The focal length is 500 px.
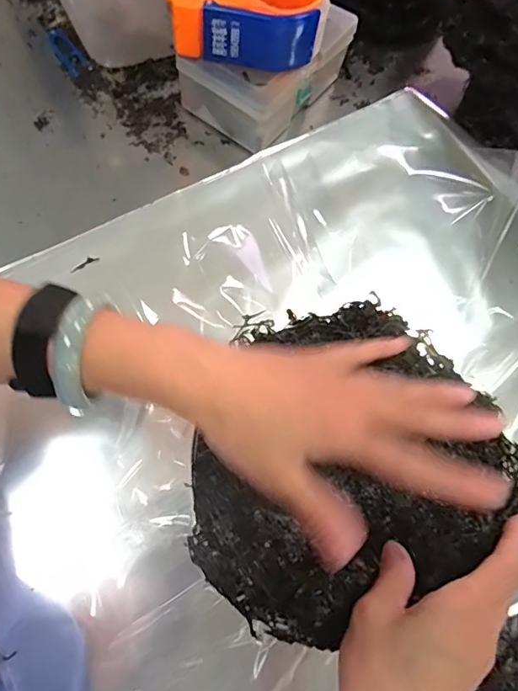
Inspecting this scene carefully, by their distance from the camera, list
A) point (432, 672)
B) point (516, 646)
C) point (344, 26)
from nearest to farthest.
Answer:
point (432, 672)
point (516, 646)
point (344, 26)

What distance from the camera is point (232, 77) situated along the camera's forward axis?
526 mm

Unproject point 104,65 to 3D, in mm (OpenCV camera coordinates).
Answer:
(-191, -347, 595)

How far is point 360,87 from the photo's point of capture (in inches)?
25.10

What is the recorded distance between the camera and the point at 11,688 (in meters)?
0.365

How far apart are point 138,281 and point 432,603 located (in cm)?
34.4

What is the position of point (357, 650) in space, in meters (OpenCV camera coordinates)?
(0.049, 0.155, 0.266)

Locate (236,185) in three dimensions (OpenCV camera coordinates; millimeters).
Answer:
(-25, -166, 513)

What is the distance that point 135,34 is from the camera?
0.576m

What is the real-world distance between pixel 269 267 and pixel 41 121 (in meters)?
0.331

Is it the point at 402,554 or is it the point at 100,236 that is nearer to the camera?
the point at 402,554

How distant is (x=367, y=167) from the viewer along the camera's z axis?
0.539m

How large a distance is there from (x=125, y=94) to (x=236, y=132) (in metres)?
0.146

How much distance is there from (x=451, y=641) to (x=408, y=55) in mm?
677

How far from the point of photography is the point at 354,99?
0.630 meters

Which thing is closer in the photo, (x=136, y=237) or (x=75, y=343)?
(x=75, y=343)

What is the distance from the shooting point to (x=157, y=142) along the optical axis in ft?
1.874

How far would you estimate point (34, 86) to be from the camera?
1.894 feet

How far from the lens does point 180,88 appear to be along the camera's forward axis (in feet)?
1.968

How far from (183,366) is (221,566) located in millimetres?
128

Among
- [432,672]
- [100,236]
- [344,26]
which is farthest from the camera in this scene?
[344,26]

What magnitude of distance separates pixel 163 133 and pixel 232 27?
14.3 centimetres

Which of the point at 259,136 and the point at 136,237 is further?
the point at 259,136
